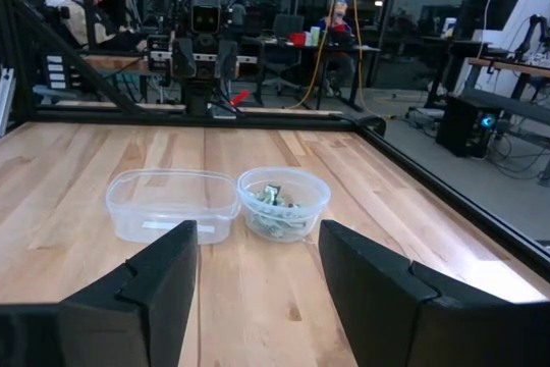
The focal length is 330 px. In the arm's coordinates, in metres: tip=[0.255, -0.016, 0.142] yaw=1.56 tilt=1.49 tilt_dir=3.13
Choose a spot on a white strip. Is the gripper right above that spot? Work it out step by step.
White strip: pixel (149, 224)
Going straight down, the gripper lands: below the image
Offset right in the image ~ -0.098 m
Offset up in the image ~ 0.213 m
Image right, in the arm's axes = (cos(yaw), sin(yaw)) = (cos(1.56), sin(1.56)) = (0.011, 1.000)
Image up, in the arm's axes = (-sin(yaw), cos(yaw)) = (-1.000, 0.011)
Move = offset right * image right + offset up * image up = -0.098 * (0.011, 1.000) + 0.213 * (-1.000, 0.011) = (-0.214, -0.096) m
Target = tip + move = (0.255, -0.016) + (-0.214, -0.096) = (0.041, -0.112) m
Length of the move = sqrt((-0.214)**2 + (-0.096)**2) = 0.235 m
Lined up (within 0.02 m)? 0.235 >= 0.02, so no
